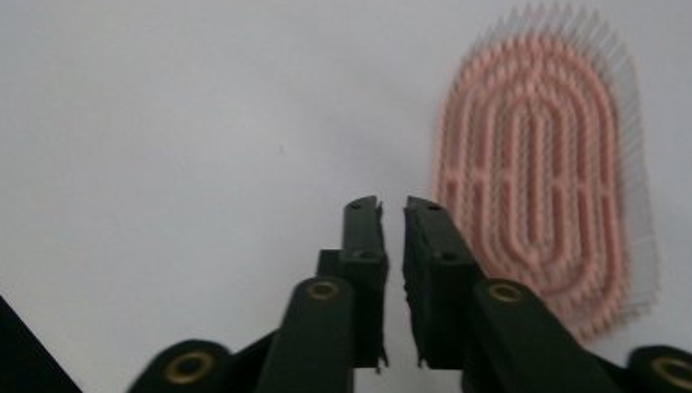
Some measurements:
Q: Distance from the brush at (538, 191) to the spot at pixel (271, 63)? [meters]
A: 0.132 m
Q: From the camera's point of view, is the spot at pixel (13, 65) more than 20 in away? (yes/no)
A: no
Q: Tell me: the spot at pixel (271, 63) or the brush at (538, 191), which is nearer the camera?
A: the brush at (538, 191)
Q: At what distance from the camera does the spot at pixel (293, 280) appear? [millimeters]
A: 153 mm
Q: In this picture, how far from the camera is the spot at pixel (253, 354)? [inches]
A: 2.4 in
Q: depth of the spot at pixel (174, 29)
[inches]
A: 7.9 in
